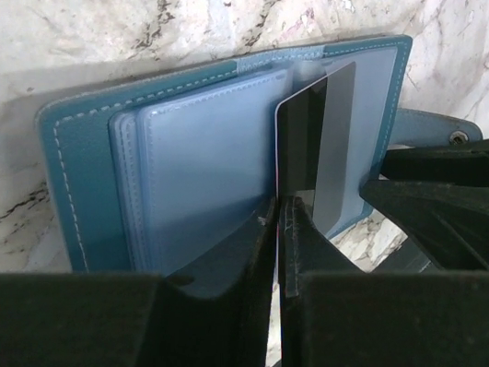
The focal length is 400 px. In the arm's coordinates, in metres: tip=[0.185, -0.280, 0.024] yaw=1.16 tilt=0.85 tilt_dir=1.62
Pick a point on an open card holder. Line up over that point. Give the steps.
Open card holder: pixel (181, 159)
Going straight down, the gripper lands at: (251, 186)
Error right in the picture ≈ -0.034 m
Error up in the picture ≈ 0.032 m
Picture right, in the arm's axes = (cos(yaw), sin(yaw)) = (cos(1.16), sin(1.16)) = (0.399, 0.917)
Picture up, in the arm's axes = (-sin(yaw), cos(yaw)) = (-0.917, 0.399)
Move = error right × picture right + error up × picture up = -0.034 × (0.399, 0.917) + 0.032 × (-0.917, 0.399) = (-0.043, -0.018) m
Target = tip + move = (0.185, -0.280) + (-0.043, -0.018) = (0.142, -0.298) m
Length of the move = √((-0.043)² + (-0.018)²) = 0.047 m
Lined up to begin with (within 0.02 m)? 0.047 ≥ 0.02, so no
